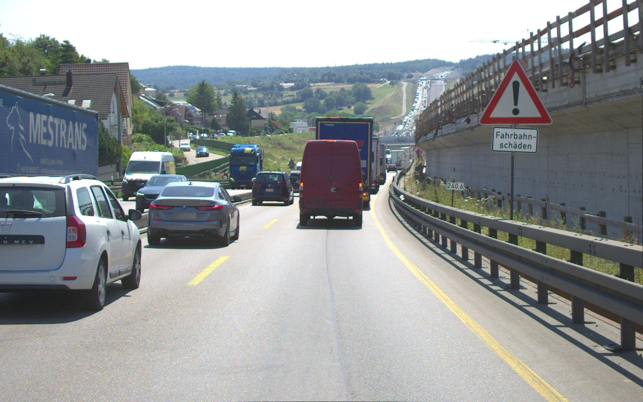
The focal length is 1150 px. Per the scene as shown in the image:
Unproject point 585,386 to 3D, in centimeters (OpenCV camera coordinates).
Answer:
(203, 143, 875)

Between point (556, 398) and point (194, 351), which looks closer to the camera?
point (556, 398)

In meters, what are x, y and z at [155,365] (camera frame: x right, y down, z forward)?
(-1.35, 1.38, 9.42)

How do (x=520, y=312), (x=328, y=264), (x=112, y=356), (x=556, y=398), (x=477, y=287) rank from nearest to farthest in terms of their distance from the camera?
(x=556, y=398), (x=112, y=356), (x=520, y=312), (x=477, y=287), (x=328, y=264)

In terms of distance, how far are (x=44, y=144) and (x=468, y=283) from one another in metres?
20.7

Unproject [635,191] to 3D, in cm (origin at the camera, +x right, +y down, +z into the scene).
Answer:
(749, -13, 2723)

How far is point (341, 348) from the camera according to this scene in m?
10.5

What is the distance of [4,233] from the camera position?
11.5m

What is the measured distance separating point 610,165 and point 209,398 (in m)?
23.3

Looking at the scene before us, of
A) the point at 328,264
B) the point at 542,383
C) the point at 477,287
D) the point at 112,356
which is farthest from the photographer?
the point at 328,264

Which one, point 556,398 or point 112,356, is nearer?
point 556,398

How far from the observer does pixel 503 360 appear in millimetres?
9966

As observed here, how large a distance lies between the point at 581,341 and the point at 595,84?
1623cm

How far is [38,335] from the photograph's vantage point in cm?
1112

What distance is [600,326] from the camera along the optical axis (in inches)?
487

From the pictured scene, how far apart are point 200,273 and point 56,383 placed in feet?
32.0

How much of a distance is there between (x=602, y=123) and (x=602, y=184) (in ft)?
8.26

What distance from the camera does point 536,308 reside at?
14143mm

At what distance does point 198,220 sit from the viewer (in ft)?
79.1

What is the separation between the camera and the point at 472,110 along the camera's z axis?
5208 centimetres

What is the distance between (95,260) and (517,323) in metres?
4.63

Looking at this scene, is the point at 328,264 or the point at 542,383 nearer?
the point at 542,383

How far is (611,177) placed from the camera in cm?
2950
